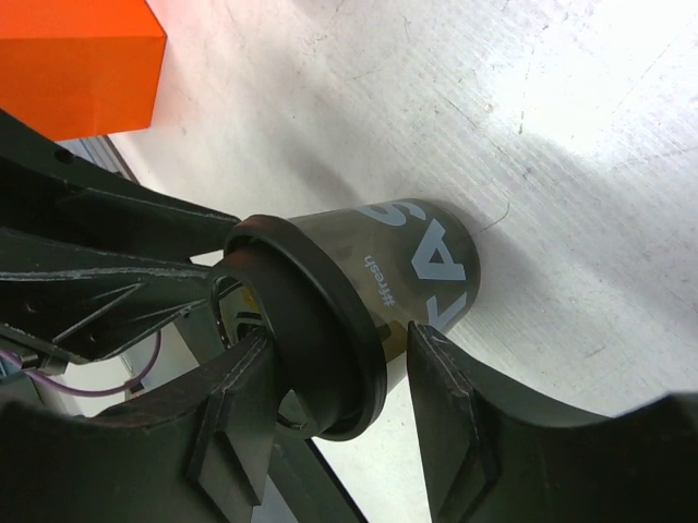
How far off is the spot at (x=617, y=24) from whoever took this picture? That's 0.136 meters.
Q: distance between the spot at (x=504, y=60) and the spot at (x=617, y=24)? 0.039 meters
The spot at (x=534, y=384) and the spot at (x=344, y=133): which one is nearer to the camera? That's the spot at (x=534, y=384).
